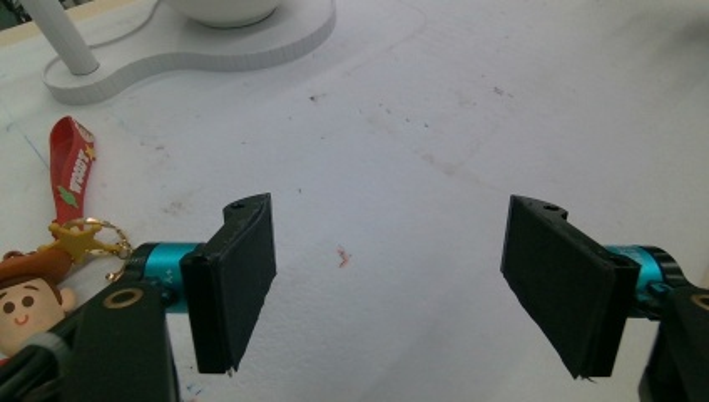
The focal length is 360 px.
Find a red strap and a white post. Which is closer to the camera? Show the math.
Red strap: at (72, 154), depth ≈ 21.8 cm
White post: at (72, 51), depth ≈ 26.3 cm
Comparison: 21.8 < 26.3
Closer to the camera: red strap
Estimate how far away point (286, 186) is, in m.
0.227
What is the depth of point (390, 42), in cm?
32.4
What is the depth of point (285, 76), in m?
0.294
